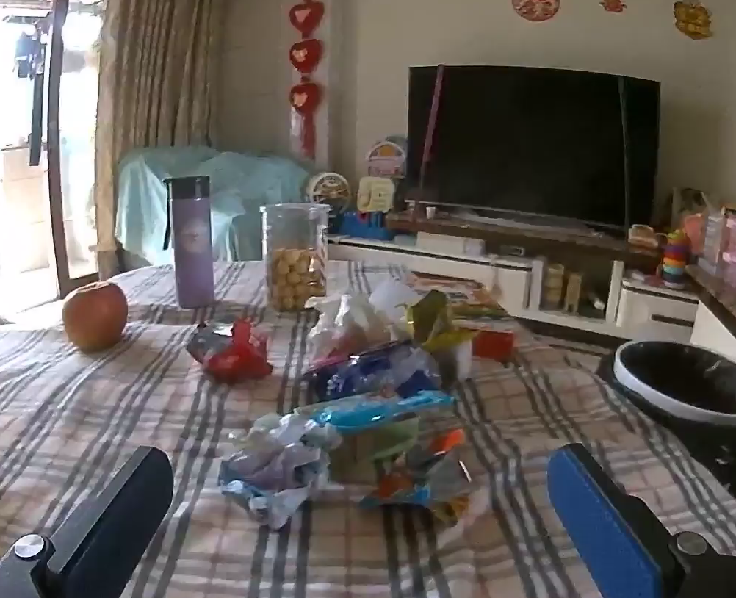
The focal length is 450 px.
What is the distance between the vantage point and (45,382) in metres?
0.394

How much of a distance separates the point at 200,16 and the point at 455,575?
319.5 centimetres

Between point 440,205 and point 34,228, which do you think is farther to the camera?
point 34,228

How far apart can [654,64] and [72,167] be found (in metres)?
3.135

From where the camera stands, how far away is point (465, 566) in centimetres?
22.1

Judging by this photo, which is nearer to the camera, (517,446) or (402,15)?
(517,446)

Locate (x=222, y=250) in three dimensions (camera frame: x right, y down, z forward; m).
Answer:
(-0.671, -0.226, 2.015)

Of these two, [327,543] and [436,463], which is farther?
[436,463]

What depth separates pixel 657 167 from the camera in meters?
1.604

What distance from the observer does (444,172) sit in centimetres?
206.3

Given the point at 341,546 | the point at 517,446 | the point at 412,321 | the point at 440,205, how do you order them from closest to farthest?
the point at 341,546, the point at 517,446, the point at 412,321, the point at 440,205

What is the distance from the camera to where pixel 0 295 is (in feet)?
7.871

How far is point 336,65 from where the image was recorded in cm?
232.7

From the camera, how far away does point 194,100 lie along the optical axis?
2.610m

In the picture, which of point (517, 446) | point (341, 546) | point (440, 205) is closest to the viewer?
point (341, 546)

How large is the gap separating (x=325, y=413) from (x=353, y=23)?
8.464 ft

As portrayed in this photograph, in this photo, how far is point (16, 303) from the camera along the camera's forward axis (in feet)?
7.453

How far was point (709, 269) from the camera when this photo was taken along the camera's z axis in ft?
3.982

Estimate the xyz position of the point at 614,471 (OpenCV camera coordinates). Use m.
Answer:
(0.195, 0.133, 0.300)

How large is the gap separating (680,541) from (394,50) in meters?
2.572

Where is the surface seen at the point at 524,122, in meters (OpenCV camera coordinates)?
(0.697, -0.796, 1.842)

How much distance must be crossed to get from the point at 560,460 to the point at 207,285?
615 mm

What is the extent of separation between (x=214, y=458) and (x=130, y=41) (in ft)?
8.732
